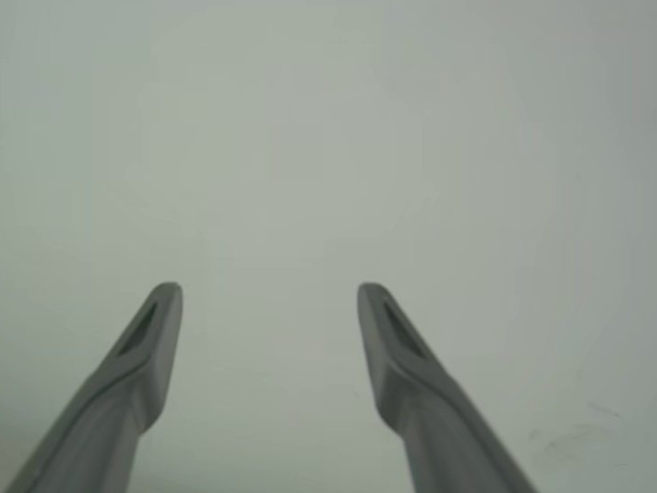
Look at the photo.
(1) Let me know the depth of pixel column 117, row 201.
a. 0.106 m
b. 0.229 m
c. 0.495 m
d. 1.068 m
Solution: c.
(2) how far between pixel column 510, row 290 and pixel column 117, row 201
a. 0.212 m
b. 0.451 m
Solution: b.
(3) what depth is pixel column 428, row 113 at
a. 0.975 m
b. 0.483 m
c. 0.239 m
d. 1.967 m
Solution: b.
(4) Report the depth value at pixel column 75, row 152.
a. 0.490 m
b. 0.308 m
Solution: a.
